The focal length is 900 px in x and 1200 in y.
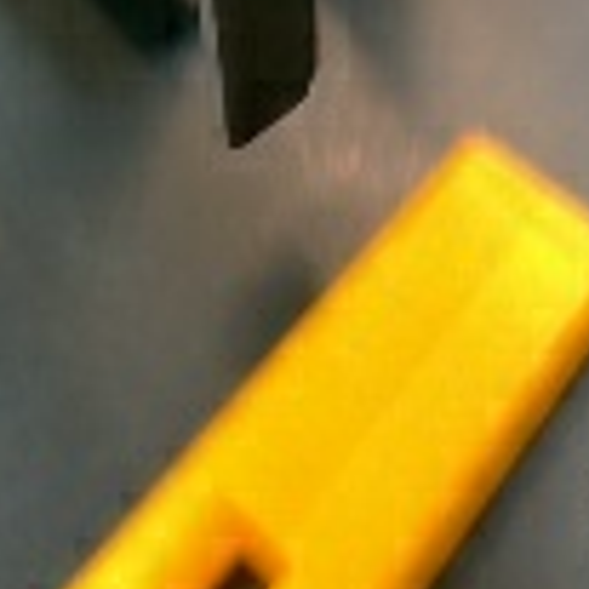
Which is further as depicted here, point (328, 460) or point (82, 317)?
point (82, 317)

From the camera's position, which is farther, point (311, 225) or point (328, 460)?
point (311, 225)

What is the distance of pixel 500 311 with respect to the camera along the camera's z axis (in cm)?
15.4

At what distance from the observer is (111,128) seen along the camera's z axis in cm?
20.5

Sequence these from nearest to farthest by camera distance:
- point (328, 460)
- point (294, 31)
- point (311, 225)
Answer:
1. point (328, 460)
2. point (294, 31)
3. point (311, 225)

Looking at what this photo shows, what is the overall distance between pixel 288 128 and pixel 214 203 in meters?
0.023

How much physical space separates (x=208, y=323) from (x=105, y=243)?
0.091ft

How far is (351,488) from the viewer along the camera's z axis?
13.8 cm

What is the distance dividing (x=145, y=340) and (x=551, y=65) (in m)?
0.104

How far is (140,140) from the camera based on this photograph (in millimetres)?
203

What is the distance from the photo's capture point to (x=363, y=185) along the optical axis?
0.631 feet

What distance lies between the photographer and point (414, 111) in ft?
0.665

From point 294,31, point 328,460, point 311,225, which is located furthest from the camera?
point 311,225

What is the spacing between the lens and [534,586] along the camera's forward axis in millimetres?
143

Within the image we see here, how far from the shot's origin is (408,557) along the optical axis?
132 mm

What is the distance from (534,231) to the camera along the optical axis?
16.2 centimetres

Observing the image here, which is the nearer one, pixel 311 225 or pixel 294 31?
pixel 294 31

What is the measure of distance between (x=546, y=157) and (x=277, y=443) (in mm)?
86

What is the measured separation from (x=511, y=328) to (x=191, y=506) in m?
0.058

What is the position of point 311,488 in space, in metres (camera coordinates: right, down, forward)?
(0.003, 0.023, 0.138)

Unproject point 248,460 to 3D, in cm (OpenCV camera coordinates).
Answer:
(-0.7, 2.0, 14.2)

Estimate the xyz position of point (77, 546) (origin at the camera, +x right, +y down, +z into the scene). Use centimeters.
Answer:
(-3.7, 3.2, 15.3)
